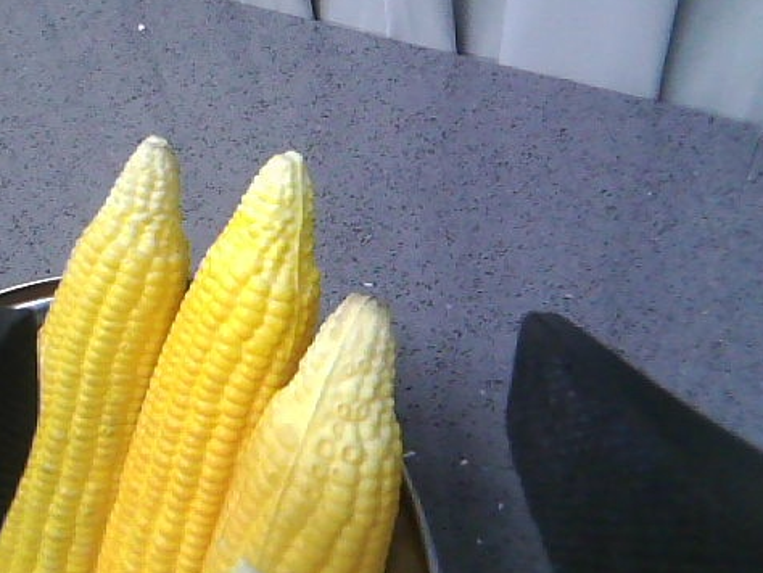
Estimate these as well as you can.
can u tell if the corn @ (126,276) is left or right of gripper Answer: left
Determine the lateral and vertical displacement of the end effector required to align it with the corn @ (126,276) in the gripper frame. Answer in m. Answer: left: 0.046; down: 0.047
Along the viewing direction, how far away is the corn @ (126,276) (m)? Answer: 0.245
